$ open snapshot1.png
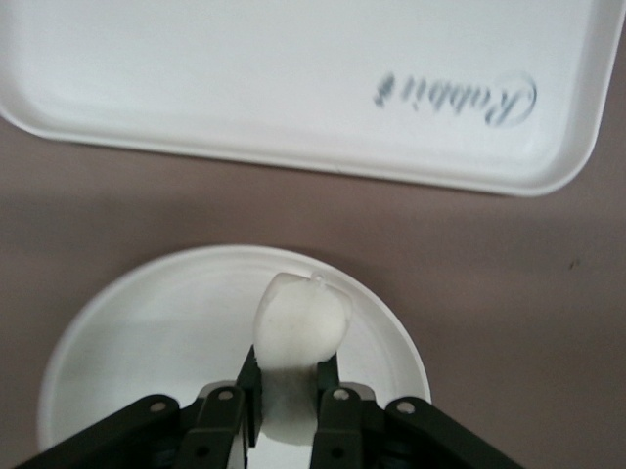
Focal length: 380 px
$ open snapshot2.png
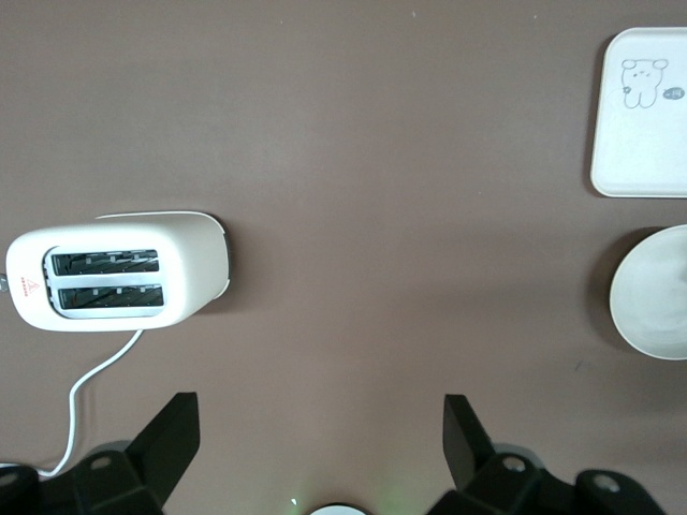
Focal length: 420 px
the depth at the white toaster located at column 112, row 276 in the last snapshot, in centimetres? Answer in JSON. {"estimate_cm": 50.2}
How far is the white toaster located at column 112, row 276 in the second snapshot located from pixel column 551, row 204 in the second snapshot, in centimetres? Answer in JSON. {"estimate_cm": 60.0}
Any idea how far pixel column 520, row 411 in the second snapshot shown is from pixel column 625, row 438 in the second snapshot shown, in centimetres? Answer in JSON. {"estimate_cm": 17.6}
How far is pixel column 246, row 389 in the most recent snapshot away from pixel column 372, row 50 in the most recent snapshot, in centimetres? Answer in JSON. {"estimate_cm": 54.5}
